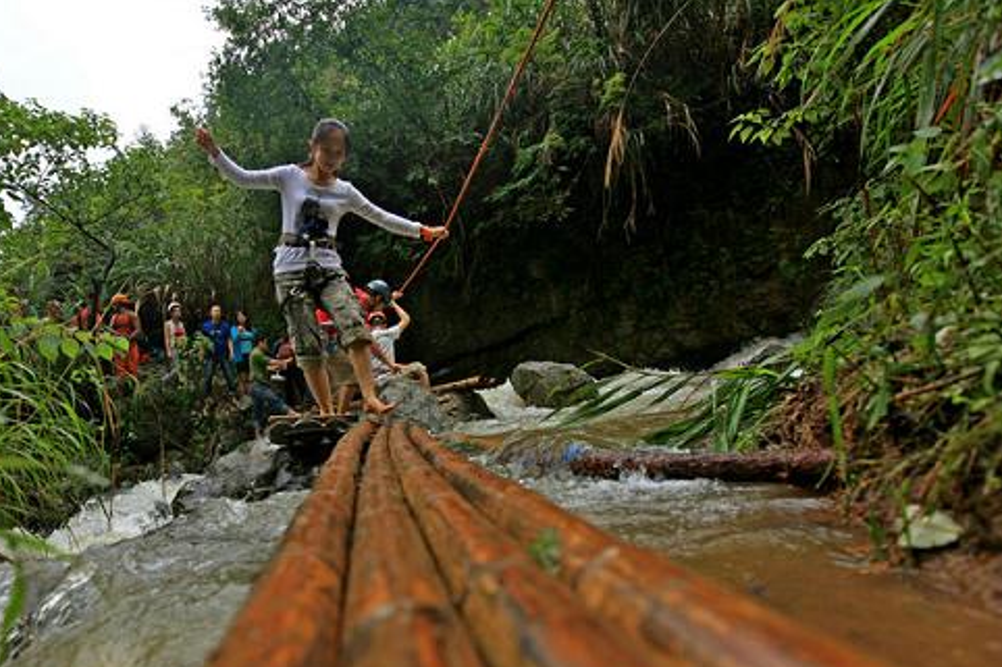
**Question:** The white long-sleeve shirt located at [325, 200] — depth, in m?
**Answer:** 4.199 m

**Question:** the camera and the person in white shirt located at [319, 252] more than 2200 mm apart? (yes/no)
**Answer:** Yes

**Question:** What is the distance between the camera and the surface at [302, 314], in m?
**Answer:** 4.300 m

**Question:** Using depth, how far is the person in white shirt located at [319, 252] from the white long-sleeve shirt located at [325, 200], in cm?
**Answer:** 27.4 cm

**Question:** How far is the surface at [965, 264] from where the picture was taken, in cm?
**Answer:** 187.8 cm

